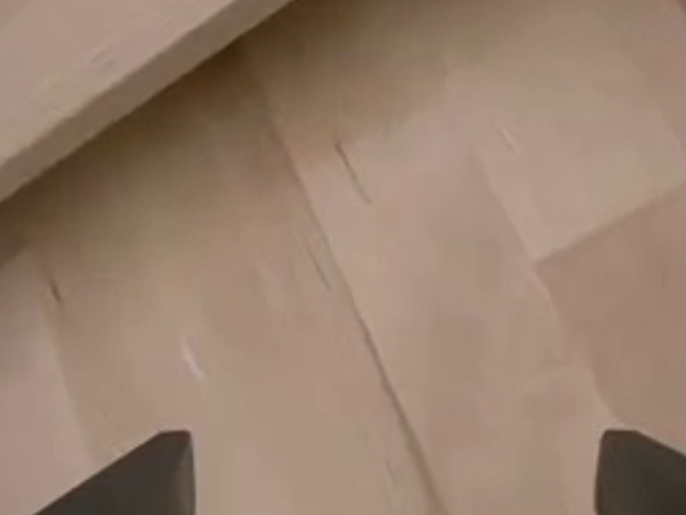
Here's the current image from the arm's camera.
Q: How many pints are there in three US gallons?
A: 24 pints
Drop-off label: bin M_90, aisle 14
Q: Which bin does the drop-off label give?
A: M_90
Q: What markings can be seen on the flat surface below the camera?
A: It has long seam-like lines and a few short dark and light streaks.
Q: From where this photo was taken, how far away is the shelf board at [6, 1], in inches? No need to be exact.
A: 10 in
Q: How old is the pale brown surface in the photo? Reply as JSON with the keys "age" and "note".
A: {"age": null, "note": "The photo can't show how old the surface is."}
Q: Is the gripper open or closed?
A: It's open.
